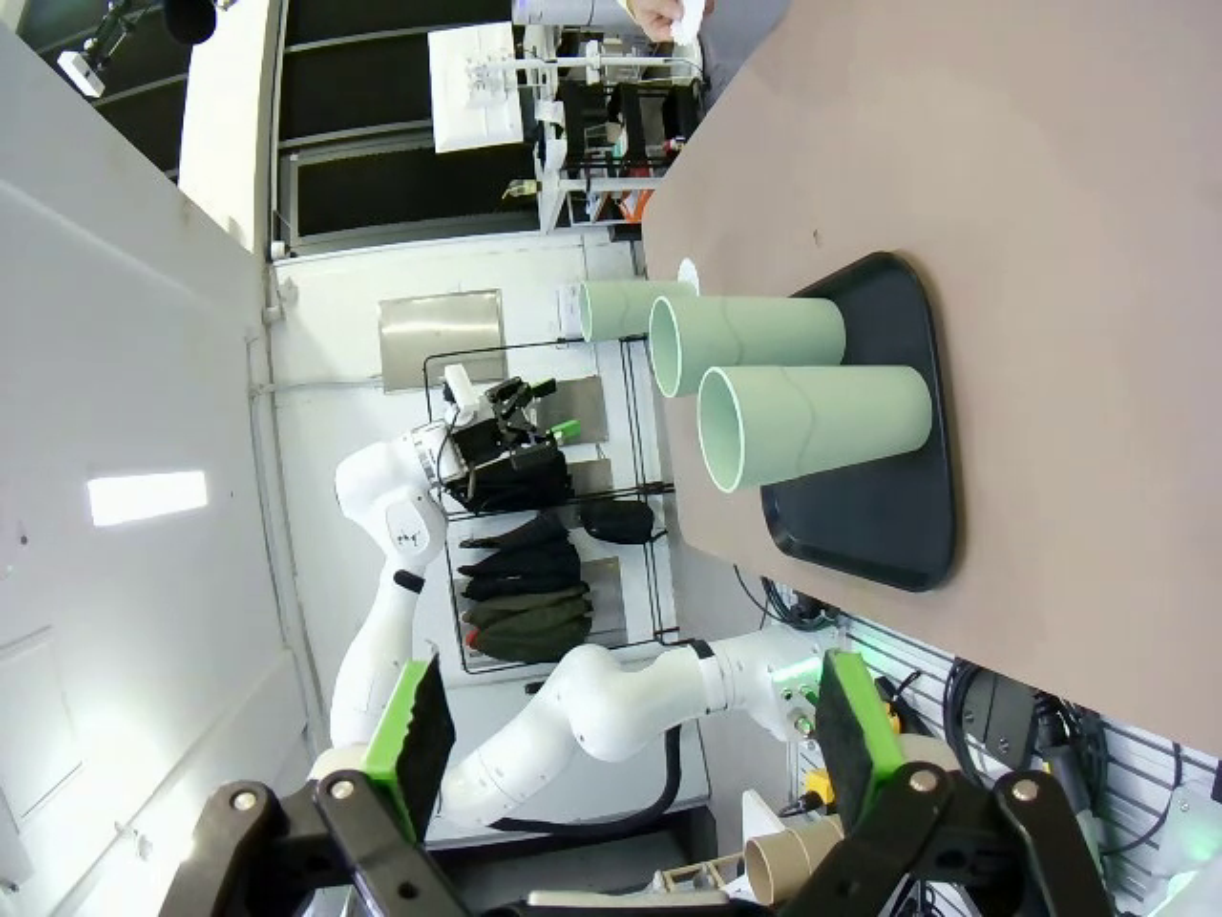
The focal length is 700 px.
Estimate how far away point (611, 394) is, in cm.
436.0
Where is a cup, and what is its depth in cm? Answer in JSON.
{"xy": [774, 425], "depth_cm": 43.4}
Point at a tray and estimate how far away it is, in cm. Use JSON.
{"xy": [875, 520], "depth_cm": 57.4}
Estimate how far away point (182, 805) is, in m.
2.014
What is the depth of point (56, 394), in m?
1.592
